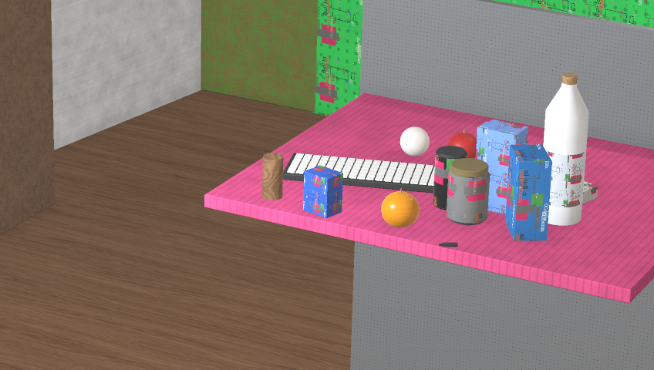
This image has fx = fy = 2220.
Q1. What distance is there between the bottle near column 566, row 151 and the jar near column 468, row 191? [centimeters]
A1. 21

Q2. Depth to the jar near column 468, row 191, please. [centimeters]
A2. 452

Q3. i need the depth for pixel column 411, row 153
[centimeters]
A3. 489

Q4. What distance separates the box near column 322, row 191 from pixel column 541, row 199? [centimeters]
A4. 45

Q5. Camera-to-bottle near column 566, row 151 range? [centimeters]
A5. 450

